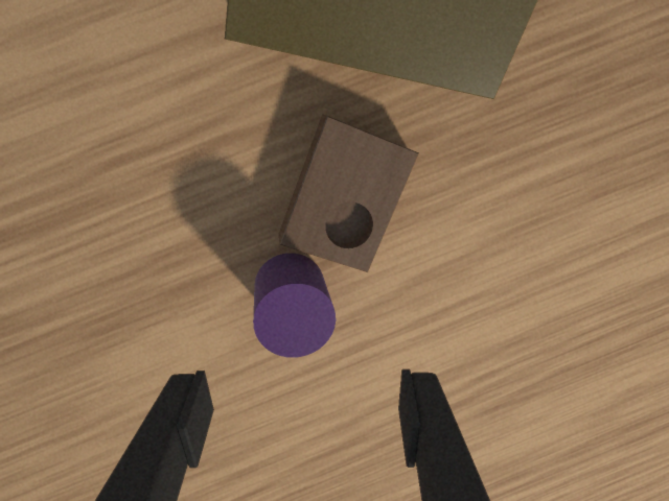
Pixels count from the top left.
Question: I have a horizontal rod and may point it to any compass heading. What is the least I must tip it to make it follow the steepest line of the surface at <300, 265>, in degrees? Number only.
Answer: 90

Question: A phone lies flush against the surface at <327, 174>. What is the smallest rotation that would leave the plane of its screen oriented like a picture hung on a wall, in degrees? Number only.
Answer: 90

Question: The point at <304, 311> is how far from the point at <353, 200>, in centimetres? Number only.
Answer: 5

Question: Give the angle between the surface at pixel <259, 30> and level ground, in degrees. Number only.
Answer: 19

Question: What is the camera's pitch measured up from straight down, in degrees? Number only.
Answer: 21

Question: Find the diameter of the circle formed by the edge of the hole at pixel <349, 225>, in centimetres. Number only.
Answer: 2

